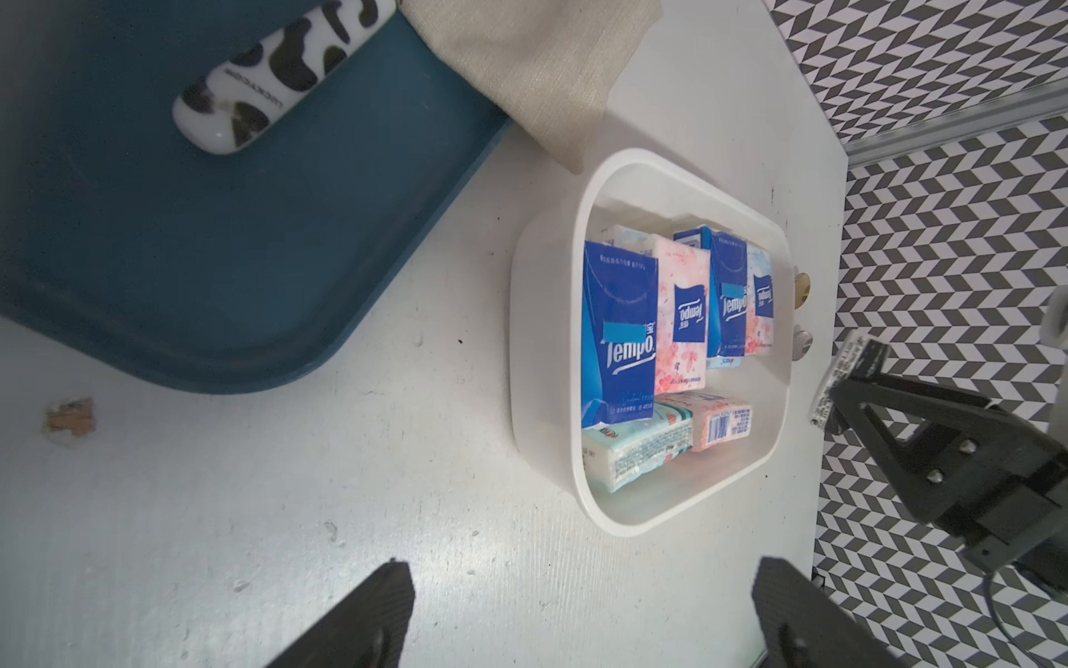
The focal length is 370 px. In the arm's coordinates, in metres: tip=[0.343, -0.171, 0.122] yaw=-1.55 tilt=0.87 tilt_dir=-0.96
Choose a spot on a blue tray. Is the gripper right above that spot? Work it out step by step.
Blue tray: pixel (202, 268)
Where the gripper would land: (403, 468)
Error right in the picture ≈ -0.062 m
Error up in the picture ≈ 0.075 m
Picture right, in the arm's axes = (cos(yaw), sin(yaw)) = (cos(-1.55), sin(-1.55)) = (0.021, -1.000)
Picture up, in the arm's axes = (-sin(yaw), cos(yaw)) = (1.000, 0.021)
Move = error right × picture right + error up × picture up = -0.062 × (0.021, -1.000) + 0.075 × (1.000, 0.021) = (0.074, 0.064) m
New position = tip + move = (0.343, -0.171) + (0.074, 0.064) = (0.417, -0.107) m
Distance to move = √(0.074² + 0.064²) = 0.098 m
Lined up (within 0.02 m)? 0.098 ≥ 0.02, so no
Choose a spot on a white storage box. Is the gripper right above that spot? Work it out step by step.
White storage box: pixel (643, 193)
Where the gripper would land: (403, 468)
Error right in the picture ≈ 0.101 m
Error up in the picture ≈ 0.122 m
Picture right, in the arm's axes = (cos(yaw), sin(yaw)) = (cos(-1.55), sin(-1.55)) = (0.021, -1.000)
Picture up, in the arm's axes = (-sin(yaw), cos(yaw)) = (1.000, 0.021)
Move = error right × picture right + error up × picture up = 0.101 × (0.021, -1.000) + 0.122 × (1.000, 0.021) = (0.124, -0.098) m
New position = tip + move = (0.343, -0.171) + (0.124, -0.098) = (0.467, -0.269) m
Distance to move = √(0.124² + (-0.098)²) = 0.158 m
Lined up (within 0.02 m)? 0.158 ≥ 0.02, so no
